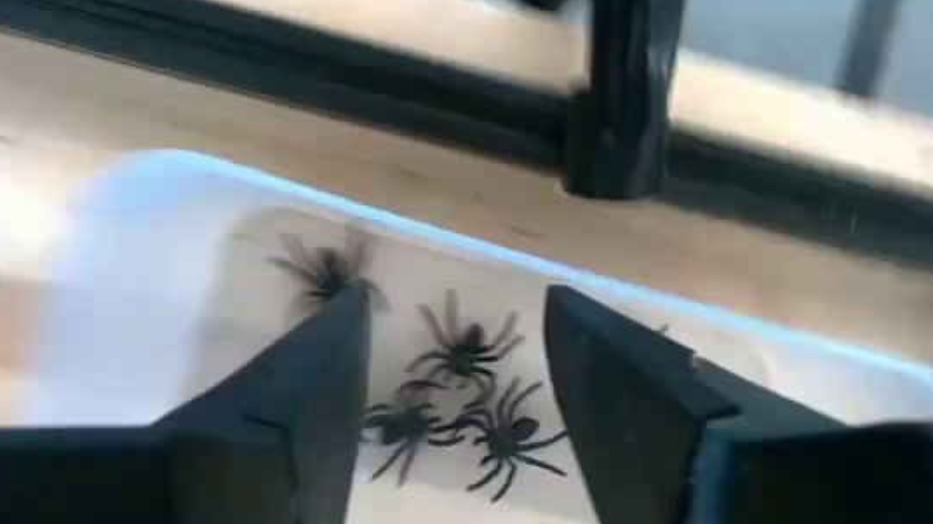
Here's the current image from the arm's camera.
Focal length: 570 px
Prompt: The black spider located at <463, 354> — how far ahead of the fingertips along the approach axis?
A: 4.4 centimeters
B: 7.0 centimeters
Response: A

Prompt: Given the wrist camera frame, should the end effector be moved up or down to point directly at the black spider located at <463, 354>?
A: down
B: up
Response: A

